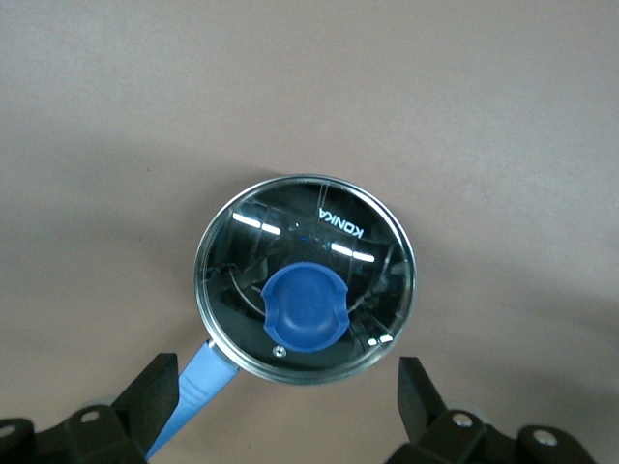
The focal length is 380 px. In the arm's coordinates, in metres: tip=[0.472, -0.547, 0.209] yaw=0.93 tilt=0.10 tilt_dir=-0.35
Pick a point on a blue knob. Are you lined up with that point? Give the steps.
Blue knob: at (304, 295)
Spot straight below the gripper: (293, 307)
Offset right in the picture ≈ 0.008 m
Offset up in the picture ≈ 0.008 m
Picture right, in the arm's axes = (cos(yaw), sin(yaw)) = (cos(0.93), sin(0.93)) = (0.598, 0.802)
Picture up, in the arm's axes = (-sin(yaw), cos(yaw)) = (-0.802, 0.598)
Move = offset right * picture right + offset up * picture up = 0.008 * (0.598, 0.802) + 0.008 * (-0.802, 0.598) = (-0.002, 0.011) m
New position = tip + move = (0.472, -0.547) + (-0.002, 0.011) = (0.470, -0.536) m
Distance to move = sqrt((-0.002)^2 + 0.011^2) = 0.011 m
Lined up (within 0.02 m)? 0.011 < 0.02, so yes
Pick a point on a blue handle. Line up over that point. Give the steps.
Blue handle: at (207, 372)
Spot straight below the gripper: (293, 307)
Offset right in the picture ≈ -0.073 m
Offset up in the picture ≈ -0.073 m
Picture right, in the arm's axes = (cos(yaw), sin(yaw)) = (cos(0.93), sin(0.93)) = (0.598, 0.802)
Picture up, in the arm's axes = (-sin(yaw), cos(yaw)) = (-0.802, 0.598)
Move = offset right * picture right + offset up * picture up = -0.073 * (0.598, 0.802) + (-0.073) * (-0.802, 0.598) = (0.015, -0.102) m
New position = tip + move = (0.472, -0.547) + (0.015, -0.102) = (0.487, -0.649) m
Distance to move = sqrt(0.015^2 + (-0.102)^2) = 0.103 m
Lined up before the move (within 0.02 m)? 0.103 >= 0.02, so no
